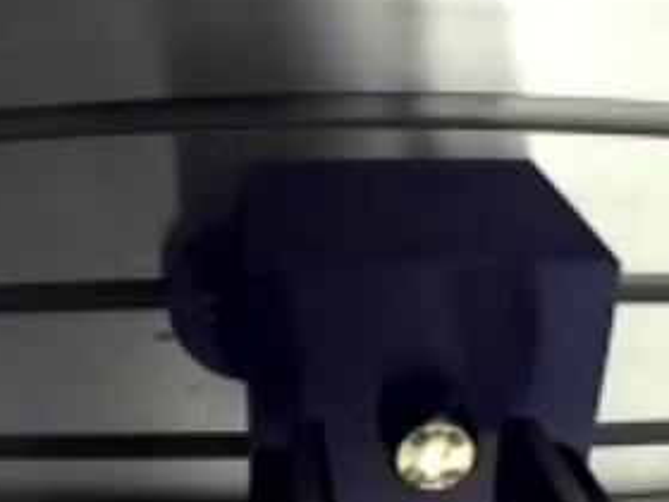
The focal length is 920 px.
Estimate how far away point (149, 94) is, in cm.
22.2
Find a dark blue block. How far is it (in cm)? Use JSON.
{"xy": [428, 266], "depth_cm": 16.9}
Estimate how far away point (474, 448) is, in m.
0.179
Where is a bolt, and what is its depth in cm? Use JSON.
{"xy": [433, 452], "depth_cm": 17.8}
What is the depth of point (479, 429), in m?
0.184
